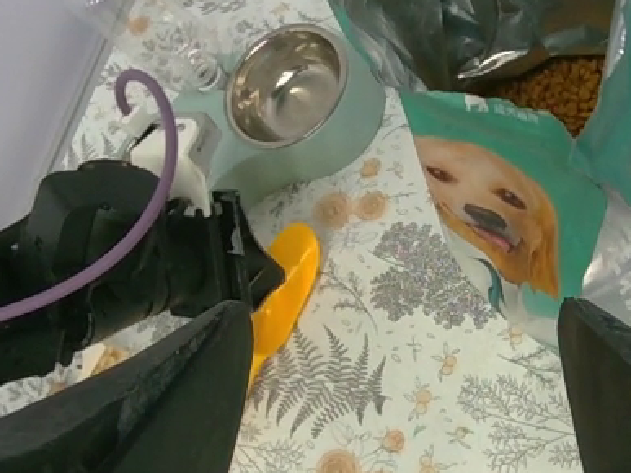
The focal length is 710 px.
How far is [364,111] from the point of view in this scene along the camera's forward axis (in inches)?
26.42

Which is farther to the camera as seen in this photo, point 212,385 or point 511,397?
point 511,397

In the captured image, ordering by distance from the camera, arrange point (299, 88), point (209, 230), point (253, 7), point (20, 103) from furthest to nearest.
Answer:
point (20, 103)
point (253, 7)
point (299, 88)
point (209, 230)

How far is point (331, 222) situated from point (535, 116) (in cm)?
47.0

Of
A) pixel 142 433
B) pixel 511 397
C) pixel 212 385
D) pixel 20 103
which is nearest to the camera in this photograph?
pixel 142 433

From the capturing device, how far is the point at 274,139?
707mm

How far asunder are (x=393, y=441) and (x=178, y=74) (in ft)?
1.347

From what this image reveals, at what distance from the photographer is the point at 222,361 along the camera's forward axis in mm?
131

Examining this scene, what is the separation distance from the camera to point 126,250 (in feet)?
1.380

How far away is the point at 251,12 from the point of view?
32.07 inches

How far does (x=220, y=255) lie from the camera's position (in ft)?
1.704

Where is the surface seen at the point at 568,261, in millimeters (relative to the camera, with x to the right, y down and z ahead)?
(103, 10, 277)

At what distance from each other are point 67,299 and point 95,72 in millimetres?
568

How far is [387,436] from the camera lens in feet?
1.926

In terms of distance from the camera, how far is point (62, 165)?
2.890 ft

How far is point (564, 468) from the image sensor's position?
51.3 cm

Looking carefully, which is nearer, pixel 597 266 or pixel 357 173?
pixel 597 266

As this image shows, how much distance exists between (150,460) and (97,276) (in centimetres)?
33.6

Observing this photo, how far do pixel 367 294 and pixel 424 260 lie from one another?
0.060 meters

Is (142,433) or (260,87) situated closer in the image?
(142,433)

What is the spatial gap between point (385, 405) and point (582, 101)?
313 mm

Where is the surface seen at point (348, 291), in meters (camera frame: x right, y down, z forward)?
(0.032, 0.050, 0.646)

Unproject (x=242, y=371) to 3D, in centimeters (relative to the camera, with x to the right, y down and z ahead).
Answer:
(-1.4, 2.7, 14.7)
